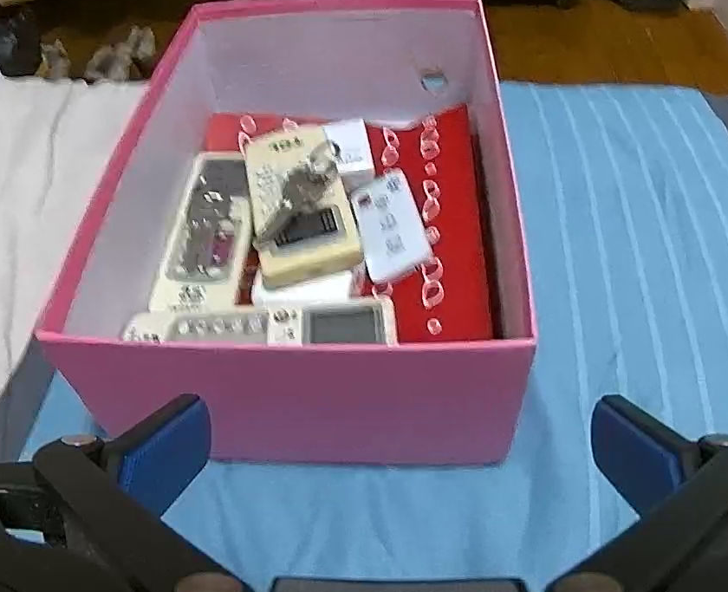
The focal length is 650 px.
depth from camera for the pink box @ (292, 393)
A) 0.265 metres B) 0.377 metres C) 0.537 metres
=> A) 0.265 metres
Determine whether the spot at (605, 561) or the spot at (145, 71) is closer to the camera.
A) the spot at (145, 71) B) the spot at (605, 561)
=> B) the spot at (605, 561)
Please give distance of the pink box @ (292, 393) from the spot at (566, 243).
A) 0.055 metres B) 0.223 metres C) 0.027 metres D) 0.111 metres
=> B) 0.223 metres
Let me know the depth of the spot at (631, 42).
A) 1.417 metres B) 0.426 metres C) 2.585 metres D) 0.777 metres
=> A) 1.417 metres
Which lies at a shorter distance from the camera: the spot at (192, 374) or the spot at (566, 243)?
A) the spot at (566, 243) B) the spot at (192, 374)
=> B) the spot at (192, 374)
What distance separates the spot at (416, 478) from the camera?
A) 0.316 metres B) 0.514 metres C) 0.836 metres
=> A) 0.316 metres
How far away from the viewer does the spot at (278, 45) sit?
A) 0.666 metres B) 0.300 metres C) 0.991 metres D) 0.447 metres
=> D) 0.447 metres
